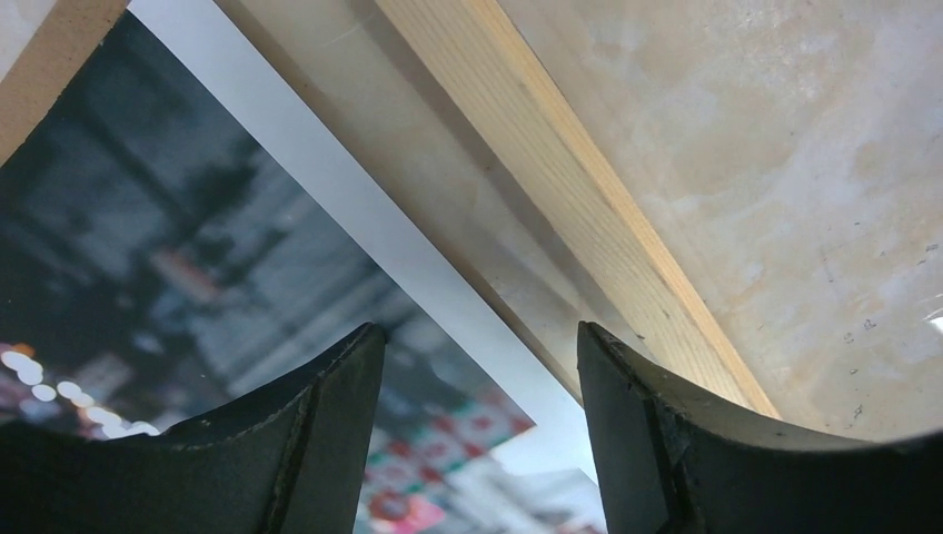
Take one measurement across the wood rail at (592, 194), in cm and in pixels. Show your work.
True size ≈ 2.2 cm
Edge pixels: (552, 226), (616, 176)
Size in the image = √((616 - 552)² + (226 - 176)²) = 81 px
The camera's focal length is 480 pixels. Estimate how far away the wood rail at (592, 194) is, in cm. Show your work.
Distance = focal length · true size / size in the image = 480 · 2.2 / 81 = 13.0 cm
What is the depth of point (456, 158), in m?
0.130
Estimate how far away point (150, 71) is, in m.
0.122
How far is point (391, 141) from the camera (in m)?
0.129
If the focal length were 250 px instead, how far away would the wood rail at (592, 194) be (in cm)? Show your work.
Distance = focal length · true size / size in the image = 250 · 2.2 / 81 = 6.8 cm
